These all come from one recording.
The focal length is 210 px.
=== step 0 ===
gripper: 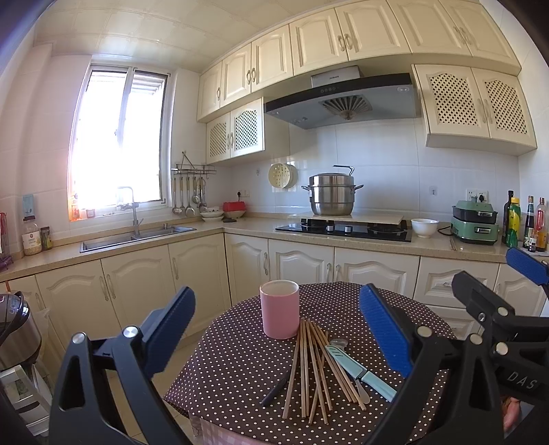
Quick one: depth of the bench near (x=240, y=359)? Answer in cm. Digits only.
33.9
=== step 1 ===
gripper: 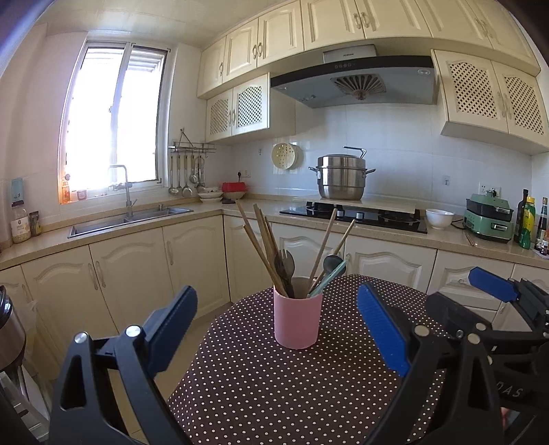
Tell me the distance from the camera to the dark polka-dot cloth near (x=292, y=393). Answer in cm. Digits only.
22.8
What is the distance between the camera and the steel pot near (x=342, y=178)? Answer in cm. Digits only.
104.3
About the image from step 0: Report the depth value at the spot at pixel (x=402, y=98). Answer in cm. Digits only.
80.5
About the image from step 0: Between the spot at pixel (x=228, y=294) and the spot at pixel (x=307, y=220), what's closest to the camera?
spot at pixel (x=307, y=220)
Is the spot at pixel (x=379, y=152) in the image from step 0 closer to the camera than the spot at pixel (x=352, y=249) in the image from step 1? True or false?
false
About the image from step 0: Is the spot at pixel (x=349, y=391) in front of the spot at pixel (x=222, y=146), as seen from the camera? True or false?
true
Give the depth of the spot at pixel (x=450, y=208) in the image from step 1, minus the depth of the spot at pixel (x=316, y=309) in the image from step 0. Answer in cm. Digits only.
43.5
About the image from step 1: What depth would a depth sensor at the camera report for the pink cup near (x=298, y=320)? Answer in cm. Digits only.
30.7
